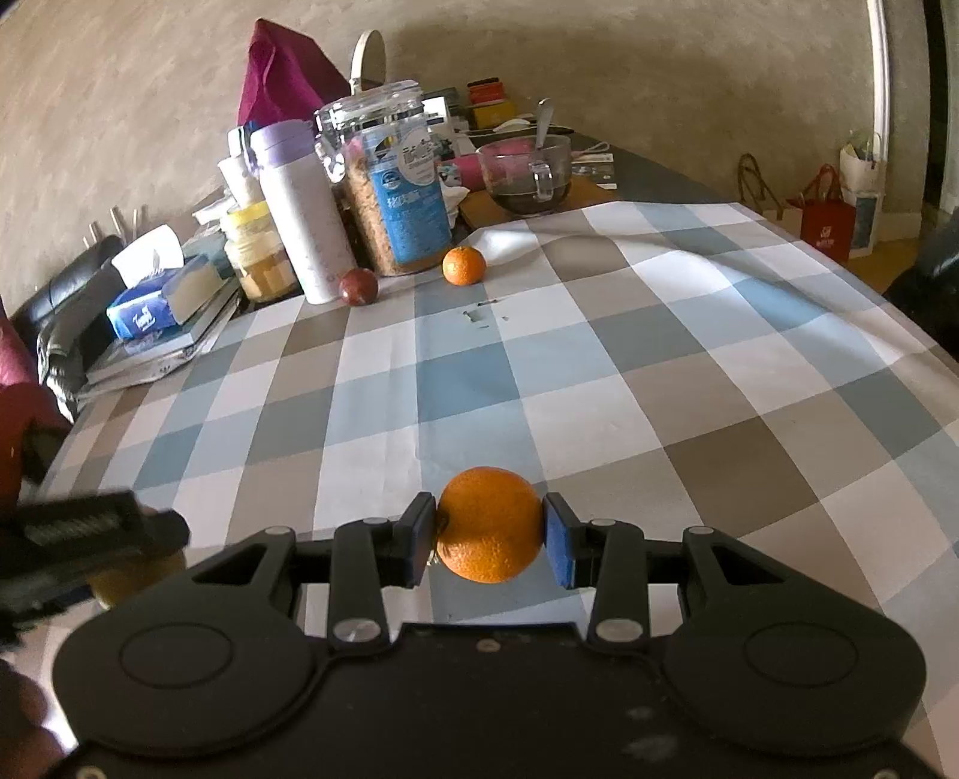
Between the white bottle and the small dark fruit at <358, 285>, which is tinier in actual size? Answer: the small dark fruit
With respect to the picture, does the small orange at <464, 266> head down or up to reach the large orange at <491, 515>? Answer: down
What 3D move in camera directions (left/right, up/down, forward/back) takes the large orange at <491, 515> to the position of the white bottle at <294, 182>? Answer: 17.8 centimetres to the left, 22.6 centimetres up, 22.4 centimetres forward
